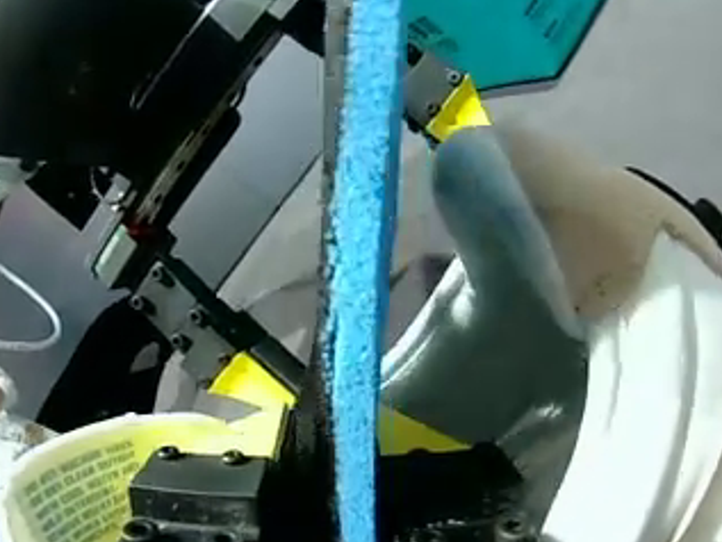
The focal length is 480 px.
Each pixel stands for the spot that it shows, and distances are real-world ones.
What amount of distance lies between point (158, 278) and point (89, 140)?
0.172 ft

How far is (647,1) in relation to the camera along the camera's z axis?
259 mm

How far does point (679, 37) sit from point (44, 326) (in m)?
2.882

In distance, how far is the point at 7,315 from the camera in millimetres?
2205

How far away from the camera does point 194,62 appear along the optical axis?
0.445 feet

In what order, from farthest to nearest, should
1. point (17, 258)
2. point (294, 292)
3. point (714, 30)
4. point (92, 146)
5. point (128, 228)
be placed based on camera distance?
point (17, 258), point (294, 292), point (714, 30), point (128, 228), point (92, 146)

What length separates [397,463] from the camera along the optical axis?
88 mm

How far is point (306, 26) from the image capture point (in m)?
0.134

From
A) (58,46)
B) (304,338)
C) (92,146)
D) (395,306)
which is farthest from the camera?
(304,338)

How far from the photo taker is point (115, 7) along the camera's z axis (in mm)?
104

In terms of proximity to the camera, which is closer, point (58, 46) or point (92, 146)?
point (58, 46)

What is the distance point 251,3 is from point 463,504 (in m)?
0.141

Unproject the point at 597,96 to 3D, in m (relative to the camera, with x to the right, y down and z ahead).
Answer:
(0.151, -0.106, 0.264)

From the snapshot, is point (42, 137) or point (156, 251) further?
point (156, 251)

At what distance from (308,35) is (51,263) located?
2.718 metres

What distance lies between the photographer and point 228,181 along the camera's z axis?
2.487 metres

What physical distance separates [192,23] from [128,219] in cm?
7.1

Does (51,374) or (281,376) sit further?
(51,374)

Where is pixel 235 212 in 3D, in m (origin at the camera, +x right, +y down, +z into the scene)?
(-0.677, -0.312, 2.543)

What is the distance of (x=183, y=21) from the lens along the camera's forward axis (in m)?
0.131

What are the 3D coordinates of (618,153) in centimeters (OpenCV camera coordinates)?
(13.6, -5.8, 22.2)

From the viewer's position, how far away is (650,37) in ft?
0.793

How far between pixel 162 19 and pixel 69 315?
2.734 m
